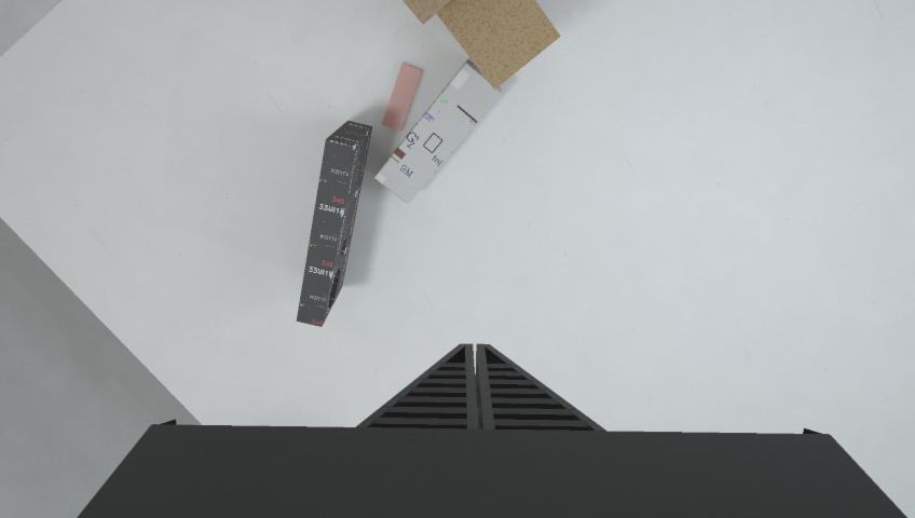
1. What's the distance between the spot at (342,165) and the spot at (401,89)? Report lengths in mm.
116
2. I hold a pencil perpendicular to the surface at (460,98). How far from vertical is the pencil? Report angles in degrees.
0
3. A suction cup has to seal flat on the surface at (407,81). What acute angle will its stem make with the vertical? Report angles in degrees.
0
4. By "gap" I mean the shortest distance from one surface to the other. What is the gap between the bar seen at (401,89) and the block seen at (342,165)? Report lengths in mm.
11
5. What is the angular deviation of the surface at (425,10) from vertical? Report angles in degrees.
66
